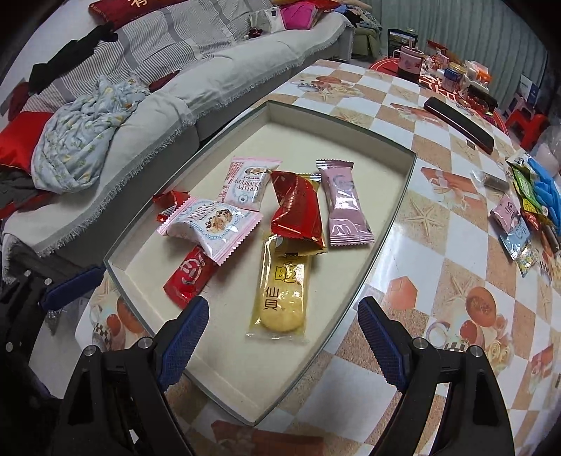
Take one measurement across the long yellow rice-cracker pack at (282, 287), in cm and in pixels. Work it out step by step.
Actual size ≈ 3.7 cm
Opposite edges: (258, 285), (307, 289)
Size in pixels = √((307 - 258)² + (289 - 285)²) = 49 px
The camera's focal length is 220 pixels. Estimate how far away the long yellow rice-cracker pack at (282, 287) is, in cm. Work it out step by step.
Depth = focal length · actual size / size in pixels = 220 · 3.7 / 49 = 16.6 cm
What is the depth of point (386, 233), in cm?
15.6
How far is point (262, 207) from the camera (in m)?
0.209
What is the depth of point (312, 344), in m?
0.153
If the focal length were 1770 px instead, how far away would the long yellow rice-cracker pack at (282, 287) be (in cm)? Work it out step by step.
Depth = focal length · actual size / size in pixels = 1770 · 3.7 / 49 = 133.7 cm
